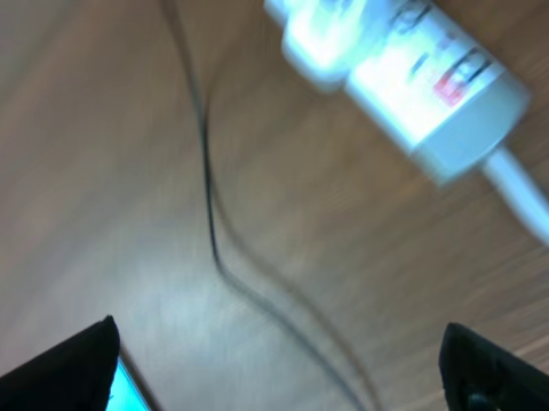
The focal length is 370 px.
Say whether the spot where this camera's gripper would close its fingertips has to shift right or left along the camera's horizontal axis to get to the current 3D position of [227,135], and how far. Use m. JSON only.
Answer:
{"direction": "left", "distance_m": 0.043}

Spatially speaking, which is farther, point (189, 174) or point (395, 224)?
point (189, 174)

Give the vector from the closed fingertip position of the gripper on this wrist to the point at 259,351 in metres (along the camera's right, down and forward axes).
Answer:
(-0.014, 0.086, 0.211)

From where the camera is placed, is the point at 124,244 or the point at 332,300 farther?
the point at 124,244

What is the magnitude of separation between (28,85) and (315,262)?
0.417 meters

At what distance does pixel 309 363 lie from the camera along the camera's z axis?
288 millimetres

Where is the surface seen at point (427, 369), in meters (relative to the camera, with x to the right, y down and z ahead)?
(0.106, 0.113, 0.253)

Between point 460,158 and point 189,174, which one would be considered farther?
point 189,174

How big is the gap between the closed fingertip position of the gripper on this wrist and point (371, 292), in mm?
192

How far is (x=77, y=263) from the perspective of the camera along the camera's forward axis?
40.0cm

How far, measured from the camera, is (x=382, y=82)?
25.2 centimetres

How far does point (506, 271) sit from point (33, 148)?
1.624ft

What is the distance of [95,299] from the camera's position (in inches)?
15.21

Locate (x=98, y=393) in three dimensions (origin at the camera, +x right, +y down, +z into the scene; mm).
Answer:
(-41, 44, 86)

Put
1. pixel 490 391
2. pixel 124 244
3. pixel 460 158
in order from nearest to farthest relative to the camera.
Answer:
pixel 490 391, pixel 460 158, pixel 124 244

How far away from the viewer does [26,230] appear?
0.439 m

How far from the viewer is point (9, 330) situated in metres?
0.442

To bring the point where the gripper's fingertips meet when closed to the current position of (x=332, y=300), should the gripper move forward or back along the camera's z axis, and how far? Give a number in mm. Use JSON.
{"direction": "forward", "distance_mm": 188}

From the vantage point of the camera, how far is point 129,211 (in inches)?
14.69

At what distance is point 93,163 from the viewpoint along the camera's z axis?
0.399 meters

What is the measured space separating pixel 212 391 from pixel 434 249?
0.725 feet

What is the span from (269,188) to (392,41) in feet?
0.470

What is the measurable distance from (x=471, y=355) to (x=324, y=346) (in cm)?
21.8

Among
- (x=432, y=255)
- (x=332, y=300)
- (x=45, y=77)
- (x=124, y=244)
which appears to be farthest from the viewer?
(x=45, y=77)

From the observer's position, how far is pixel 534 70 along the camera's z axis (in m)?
0.237

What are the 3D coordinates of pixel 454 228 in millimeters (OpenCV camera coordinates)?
(123, 16, 251)

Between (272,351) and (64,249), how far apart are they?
0.866 feet
